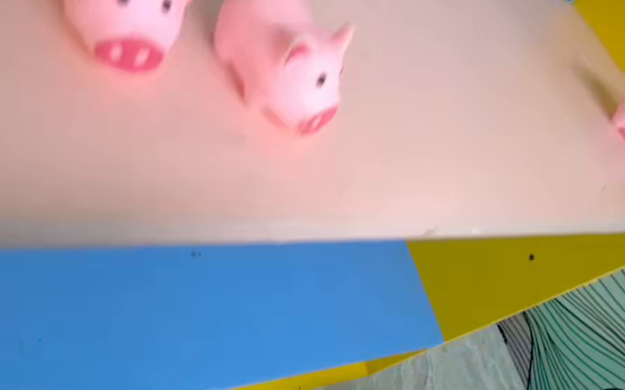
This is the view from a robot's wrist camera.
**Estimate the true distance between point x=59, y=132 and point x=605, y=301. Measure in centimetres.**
~83.4 centimetres

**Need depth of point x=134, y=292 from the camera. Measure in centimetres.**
~36.6 centimetres

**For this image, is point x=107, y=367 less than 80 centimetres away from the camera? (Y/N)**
Y

